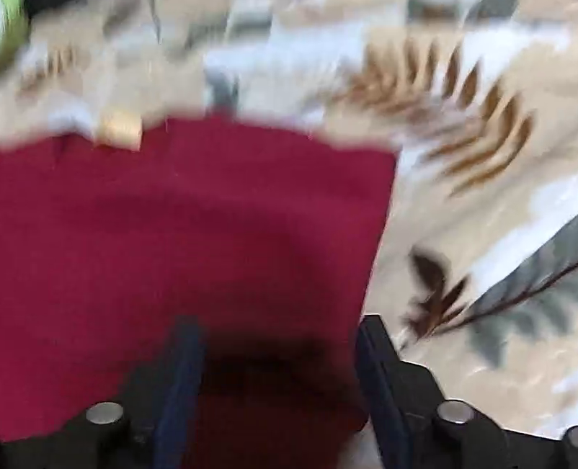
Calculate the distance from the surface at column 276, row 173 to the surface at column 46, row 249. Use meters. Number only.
0.153

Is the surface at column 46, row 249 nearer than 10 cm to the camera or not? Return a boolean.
false

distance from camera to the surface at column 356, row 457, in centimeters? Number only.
17.7

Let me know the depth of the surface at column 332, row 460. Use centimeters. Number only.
17.0

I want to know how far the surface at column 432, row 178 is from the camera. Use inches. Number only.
10.5

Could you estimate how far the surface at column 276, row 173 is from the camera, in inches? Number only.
9.9

